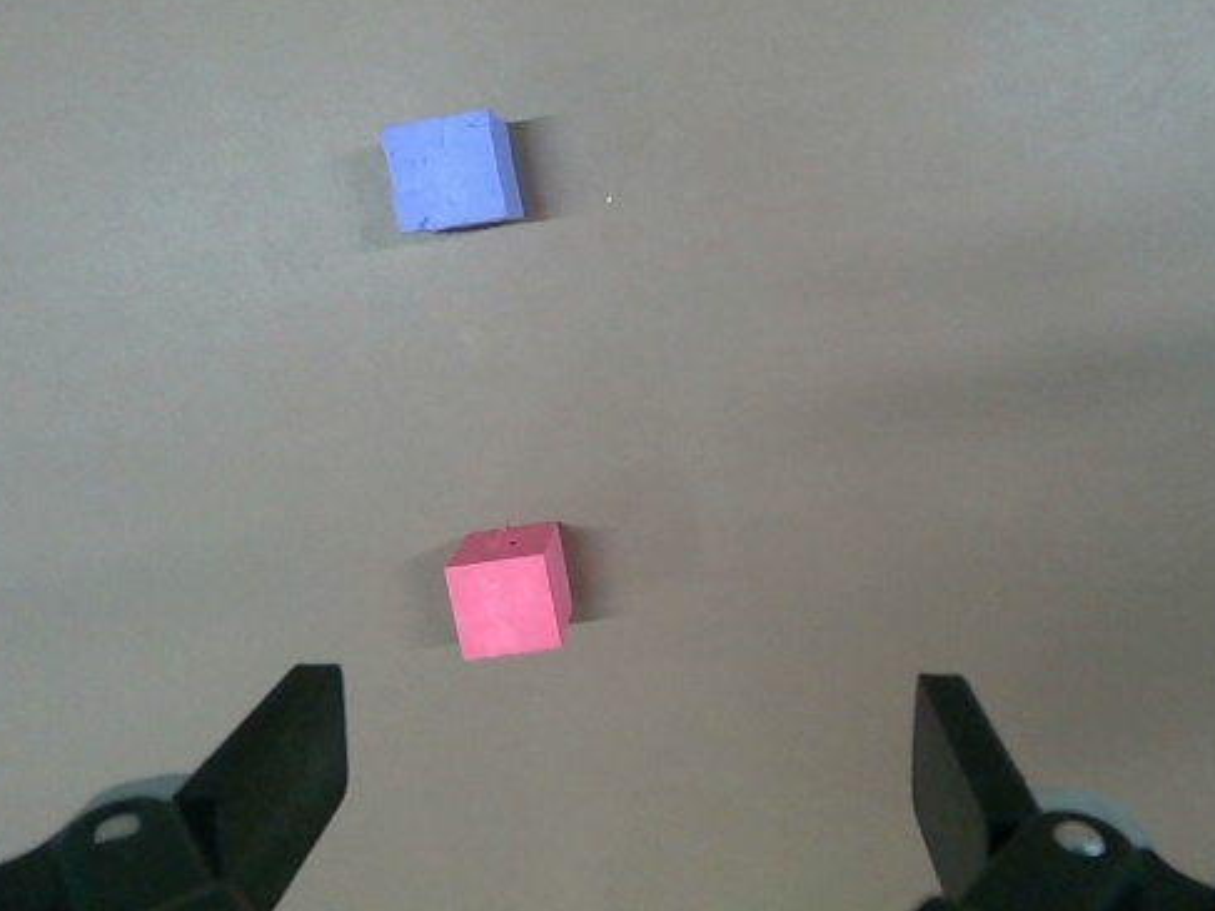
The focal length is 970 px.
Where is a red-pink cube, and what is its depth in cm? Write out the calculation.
Position in the image: (502, 575)
Opposite edges: (500, 531), (517, 652)
Size in pixels = sqrt((517 - 500)^2 + (652 - 531)^2) = 122 px
True size ≈ 7.4 cm
Distance = focal length * true size / size in pixels = 970 * 7.4 / 122 = 58.8 cm
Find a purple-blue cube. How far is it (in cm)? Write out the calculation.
Position in the image: (452, 175)
Opposite edges: (392, 184), (512, 161)
Size in pixels = sqrt((512 - 392)^2 + (184 - 161)^2) = 122 px
True size ≈ 6.7 cm
Distance = focal length * true size / size in pixels = 970 * 6.7 / 122 = 53.3 cm
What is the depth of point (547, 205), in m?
0.593
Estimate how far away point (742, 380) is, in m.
0.610
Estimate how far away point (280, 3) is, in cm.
57.3
